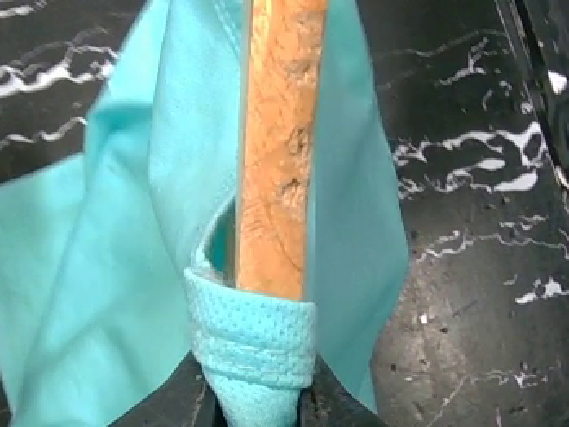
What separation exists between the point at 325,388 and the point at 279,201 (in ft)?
0.112

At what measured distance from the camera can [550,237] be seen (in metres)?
0.364

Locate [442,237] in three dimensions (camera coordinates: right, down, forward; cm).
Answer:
(8.9, 1.4, 36.4)

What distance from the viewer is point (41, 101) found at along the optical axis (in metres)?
0.390

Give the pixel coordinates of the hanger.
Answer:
[284,75]

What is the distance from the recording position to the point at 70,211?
35.4 cm

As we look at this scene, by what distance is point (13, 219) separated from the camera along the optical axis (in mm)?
362

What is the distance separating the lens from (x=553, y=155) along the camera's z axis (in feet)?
1.259

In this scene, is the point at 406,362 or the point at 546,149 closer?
the point at 406,362

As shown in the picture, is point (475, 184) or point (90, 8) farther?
point (90, 8)

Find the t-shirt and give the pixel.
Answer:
[110, 255]

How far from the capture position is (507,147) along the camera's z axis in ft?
1.250

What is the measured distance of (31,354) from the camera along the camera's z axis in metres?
0.313

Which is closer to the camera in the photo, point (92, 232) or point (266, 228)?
point (266, 228)

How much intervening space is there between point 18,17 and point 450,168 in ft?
0.926

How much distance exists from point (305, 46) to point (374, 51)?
318 mm

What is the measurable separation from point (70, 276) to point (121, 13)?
179 mm

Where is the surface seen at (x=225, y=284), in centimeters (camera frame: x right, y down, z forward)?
(-0.9, 1.1, 10.1)

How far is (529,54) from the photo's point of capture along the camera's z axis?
40.2 cm
